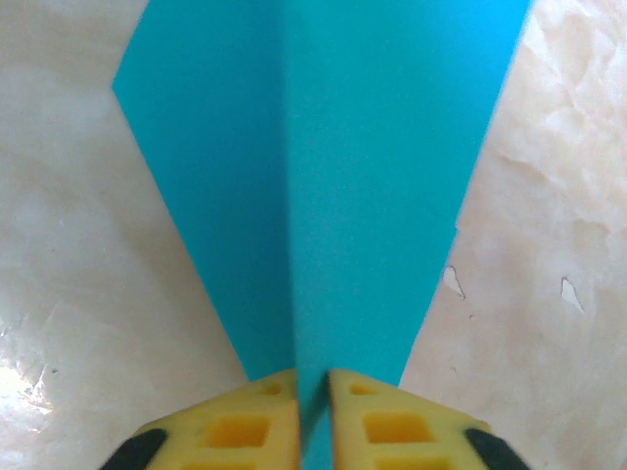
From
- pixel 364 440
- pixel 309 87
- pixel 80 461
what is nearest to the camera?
pixel 364 440

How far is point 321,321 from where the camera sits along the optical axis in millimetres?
106

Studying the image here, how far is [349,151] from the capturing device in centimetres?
11.2

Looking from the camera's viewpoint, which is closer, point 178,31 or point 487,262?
point 178,31

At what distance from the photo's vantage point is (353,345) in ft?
0.358

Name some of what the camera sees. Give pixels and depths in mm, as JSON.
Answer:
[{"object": "tabletop", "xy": [535, 296], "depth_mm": 134}, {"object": "paper sheet", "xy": [334, 147], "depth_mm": 110}]

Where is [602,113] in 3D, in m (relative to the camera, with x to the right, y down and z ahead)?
(0.108, -0.045, 0.145)

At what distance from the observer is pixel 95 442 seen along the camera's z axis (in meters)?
0.089

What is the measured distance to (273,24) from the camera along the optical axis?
104 millimetres

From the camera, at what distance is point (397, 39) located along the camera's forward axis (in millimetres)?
116

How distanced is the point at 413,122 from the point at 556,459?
0.129 metres

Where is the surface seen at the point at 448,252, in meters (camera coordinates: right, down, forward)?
(0.042, 0.005, 0.122)

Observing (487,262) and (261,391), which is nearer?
(261,391)

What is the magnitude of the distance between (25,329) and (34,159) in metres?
0.037

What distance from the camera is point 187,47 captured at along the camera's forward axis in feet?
0.315

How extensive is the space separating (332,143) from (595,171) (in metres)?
0.105

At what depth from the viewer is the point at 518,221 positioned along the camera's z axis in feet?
0.432

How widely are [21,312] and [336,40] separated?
0.103 meters
